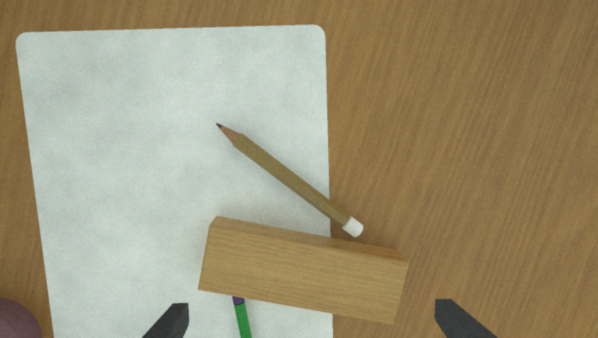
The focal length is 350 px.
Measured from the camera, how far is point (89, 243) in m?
0.250

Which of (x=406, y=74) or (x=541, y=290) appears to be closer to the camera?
(x=406, y=74)

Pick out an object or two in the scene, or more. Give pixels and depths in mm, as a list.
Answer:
- pencil [293, 181]: 240 mm
- block [302, 270]: 232 mm

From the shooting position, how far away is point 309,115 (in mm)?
245

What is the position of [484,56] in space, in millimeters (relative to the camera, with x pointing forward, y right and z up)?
(245, 128, 78)

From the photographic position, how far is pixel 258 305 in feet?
0.855

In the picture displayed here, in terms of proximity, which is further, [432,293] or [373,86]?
[432,293]

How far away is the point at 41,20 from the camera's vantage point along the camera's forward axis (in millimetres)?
231

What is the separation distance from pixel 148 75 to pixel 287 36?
0.097 m

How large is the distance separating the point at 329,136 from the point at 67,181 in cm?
18.4

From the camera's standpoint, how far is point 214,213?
0.251m

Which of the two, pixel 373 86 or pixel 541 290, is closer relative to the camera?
pixel 373 86

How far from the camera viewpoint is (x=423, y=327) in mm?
268

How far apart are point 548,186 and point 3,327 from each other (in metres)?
0.391

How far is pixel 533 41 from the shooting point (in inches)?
9.64

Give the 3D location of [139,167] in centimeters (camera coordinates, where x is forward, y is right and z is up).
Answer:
(24.5, -11.0, 0.1)

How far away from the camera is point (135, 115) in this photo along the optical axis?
24.0 cm

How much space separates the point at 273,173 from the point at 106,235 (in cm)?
12.7
